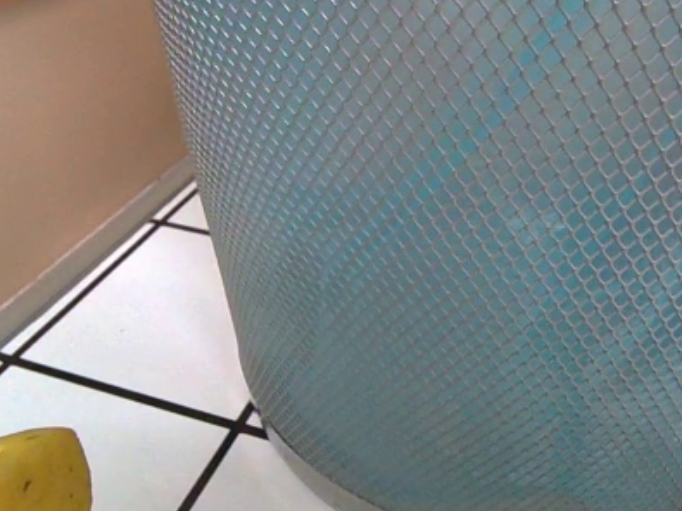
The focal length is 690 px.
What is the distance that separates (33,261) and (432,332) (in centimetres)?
28.9

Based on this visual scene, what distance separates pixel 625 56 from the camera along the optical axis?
0.097 m

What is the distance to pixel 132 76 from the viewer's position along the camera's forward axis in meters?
0.423

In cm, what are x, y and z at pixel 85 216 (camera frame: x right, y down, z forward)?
(-14.3, -2.3, 40.1)

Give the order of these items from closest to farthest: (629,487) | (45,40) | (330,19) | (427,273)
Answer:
(330,19)
(427,273)
(629,487)
(45,40)

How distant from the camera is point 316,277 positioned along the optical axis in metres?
0.159

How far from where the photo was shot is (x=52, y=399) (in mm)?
267

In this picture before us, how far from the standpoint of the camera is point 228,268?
19.3 cm

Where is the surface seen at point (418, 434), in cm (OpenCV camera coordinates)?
(2.0, 4.6, 17.7)

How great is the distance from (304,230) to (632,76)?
0.254 ft

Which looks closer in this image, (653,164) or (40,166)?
(653,164)

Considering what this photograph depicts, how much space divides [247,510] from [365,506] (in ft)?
0.132

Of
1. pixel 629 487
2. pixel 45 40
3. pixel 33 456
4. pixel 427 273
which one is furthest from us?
pixel 45 40

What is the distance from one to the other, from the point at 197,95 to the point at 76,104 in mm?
266

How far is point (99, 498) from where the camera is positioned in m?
0.233

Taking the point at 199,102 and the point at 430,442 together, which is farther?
the point at 430,442

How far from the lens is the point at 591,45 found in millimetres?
97

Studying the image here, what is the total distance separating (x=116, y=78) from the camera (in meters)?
0.412

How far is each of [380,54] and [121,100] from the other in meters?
0.340

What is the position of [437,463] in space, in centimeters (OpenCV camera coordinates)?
(2.6, 5.5, 18.2)

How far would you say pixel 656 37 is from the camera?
94mm

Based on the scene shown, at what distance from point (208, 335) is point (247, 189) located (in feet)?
0.473

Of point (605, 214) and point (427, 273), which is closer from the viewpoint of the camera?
point (605, 214)
